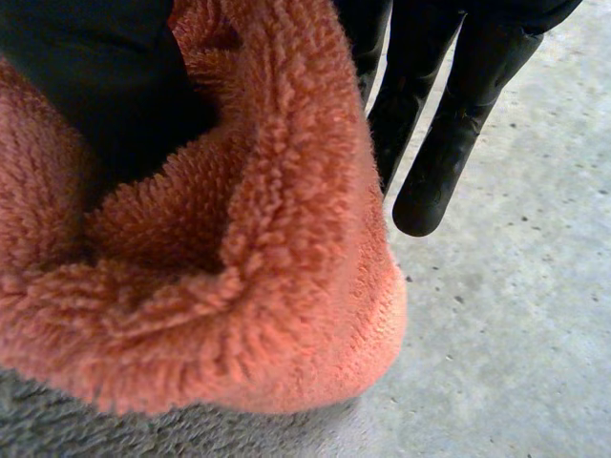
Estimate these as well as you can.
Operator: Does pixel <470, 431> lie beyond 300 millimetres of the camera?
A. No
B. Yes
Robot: B
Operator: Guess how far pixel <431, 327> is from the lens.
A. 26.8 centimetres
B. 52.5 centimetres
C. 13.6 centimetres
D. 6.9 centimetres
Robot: B
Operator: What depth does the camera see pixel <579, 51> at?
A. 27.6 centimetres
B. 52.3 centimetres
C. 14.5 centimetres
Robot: B
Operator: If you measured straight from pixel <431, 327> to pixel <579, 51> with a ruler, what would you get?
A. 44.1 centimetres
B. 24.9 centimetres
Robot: A
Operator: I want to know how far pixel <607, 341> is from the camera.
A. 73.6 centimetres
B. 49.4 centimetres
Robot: B
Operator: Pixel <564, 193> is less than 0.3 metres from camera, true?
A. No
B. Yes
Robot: A
